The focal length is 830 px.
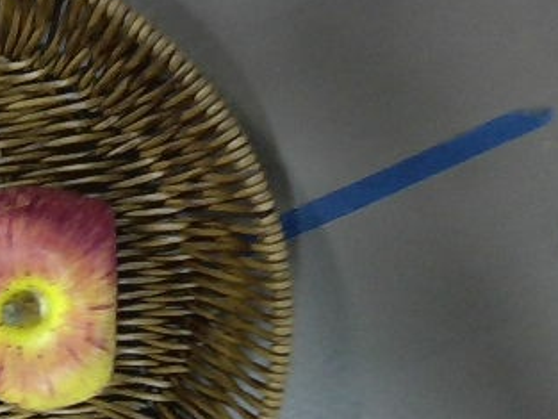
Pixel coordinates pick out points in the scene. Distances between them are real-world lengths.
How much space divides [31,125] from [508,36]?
17.9cm

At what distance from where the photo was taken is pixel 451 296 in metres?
0.339

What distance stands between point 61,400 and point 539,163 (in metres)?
0.198

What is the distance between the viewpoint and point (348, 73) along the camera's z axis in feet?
1.033

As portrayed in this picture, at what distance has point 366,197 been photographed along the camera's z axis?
32.7 cm

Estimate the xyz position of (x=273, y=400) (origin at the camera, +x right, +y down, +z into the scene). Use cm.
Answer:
(-0.2, 6.8, 30.0)

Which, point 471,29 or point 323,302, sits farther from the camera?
point 323,302

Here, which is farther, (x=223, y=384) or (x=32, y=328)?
(x=223, y=384)

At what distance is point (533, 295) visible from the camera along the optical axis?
1.119ft

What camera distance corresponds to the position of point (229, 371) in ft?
1.032

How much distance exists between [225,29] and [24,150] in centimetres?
8.7

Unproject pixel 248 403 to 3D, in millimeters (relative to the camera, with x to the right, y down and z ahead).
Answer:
(-11, 72, 307)

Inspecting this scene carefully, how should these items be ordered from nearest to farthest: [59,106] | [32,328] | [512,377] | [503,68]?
1. [32,328]
2. [59,106]
3. [503,68]
4. [512,377]

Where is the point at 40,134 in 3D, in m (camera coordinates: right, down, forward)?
(-0.088, -0.028, 0.302)

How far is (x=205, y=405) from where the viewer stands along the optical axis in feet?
1.045

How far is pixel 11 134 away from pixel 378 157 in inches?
5.47

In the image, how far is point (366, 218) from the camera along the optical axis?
1.079ft

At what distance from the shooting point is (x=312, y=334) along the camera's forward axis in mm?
339

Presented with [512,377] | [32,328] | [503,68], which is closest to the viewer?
[32,328]

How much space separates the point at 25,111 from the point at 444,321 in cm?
18.3

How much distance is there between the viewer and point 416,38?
0.314 metres

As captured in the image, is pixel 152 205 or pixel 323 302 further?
pixel 323 302

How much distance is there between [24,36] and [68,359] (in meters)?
0.111
